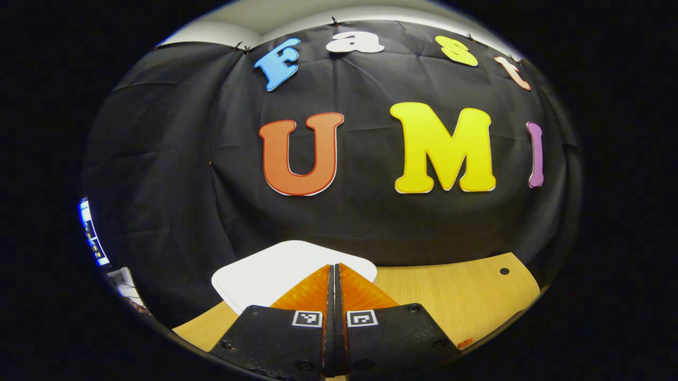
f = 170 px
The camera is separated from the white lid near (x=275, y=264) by 24 cm.
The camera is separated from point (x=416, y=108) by 39 cm.
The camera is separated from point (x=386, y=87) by 41 cm.
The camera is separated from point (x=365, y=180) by 46 cm.
